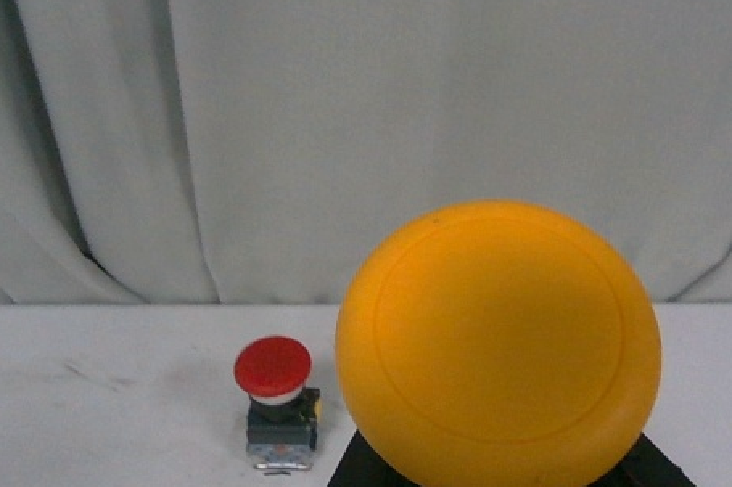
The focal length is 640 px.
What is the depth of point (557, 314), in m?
0.072
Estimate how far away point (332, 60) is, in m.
0.303
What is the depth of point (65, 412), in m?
0.376
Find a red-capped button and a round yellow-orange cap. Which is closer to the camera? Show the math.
Red-capped button: pixel (272, 364), depth ≈ 31.5 cm
Round yellow-orange cap: pixel (497, 339), depth ≈ 7.1 cm
Depths: 7.1 < 31.5
Answer: round yellow-orange cap
